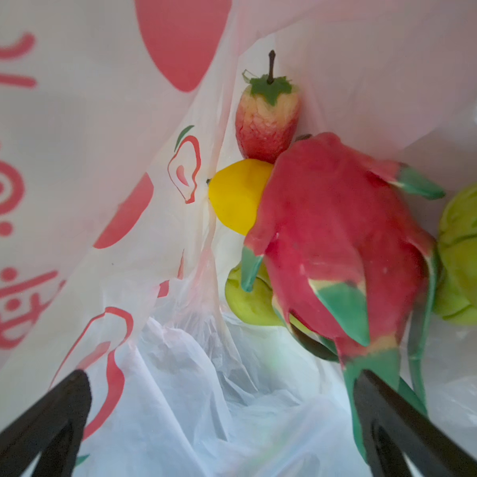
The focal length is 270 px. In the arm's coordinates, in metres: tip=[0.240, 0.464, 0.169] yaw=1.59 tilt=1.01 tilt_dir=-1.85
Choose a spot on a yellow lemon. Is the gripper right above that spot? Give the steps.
Yellow lemon: at (238, 183)
Going straight down, the gripper lands at: (339, 322)
Error right in the picture ≈ -0.110 m
Error up in the picture ≈ 0.060 m
Picture right, in the arm's axes = (cos(yaw), sin(yaw)) = (cos(1.59), sin(1.59)) = (-0.019, 1.000)
Picture up, in the arm's axes = (-sin(yaw), cos(yaw)) = (-1.000, -0.019)
Move = error right · picture right + error up · picture up = -0.110 · (-0.019, 1.000) + 0.060 · (-1.000, -0.019) = (-0.058, -0.111) m
Target = tip + move = (0.240, 0.464) + (-0.058, -0.111) = (0.182, 0.353) m
Distance to move = √((-0.058)² + (-0.111)²) = 0.125 m
Lined up (within 0.02 m)? 0.125 ≥ 0.02, so no
